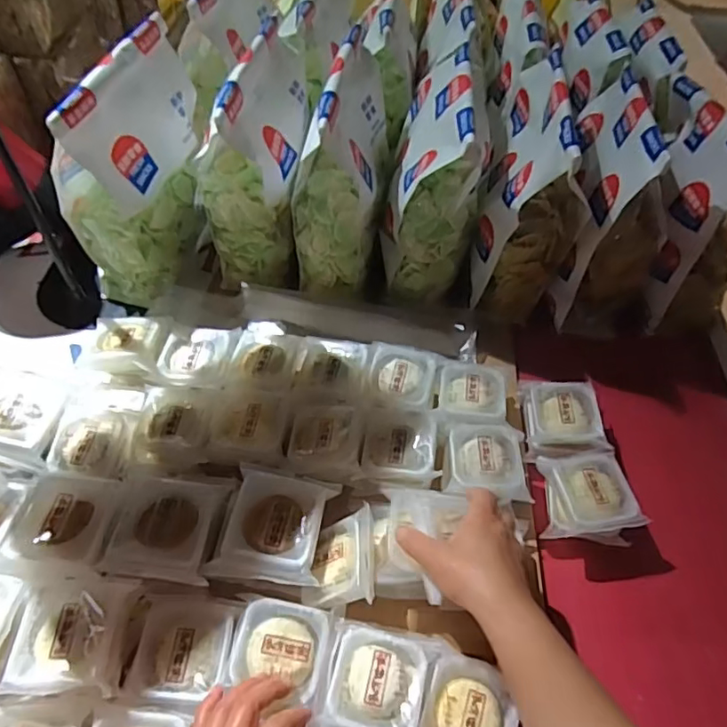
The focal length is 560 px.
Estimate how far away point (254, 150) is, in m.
0.712
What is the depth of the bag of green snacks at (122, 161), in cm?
75.0
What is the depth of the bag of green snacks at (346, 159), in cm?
76.0
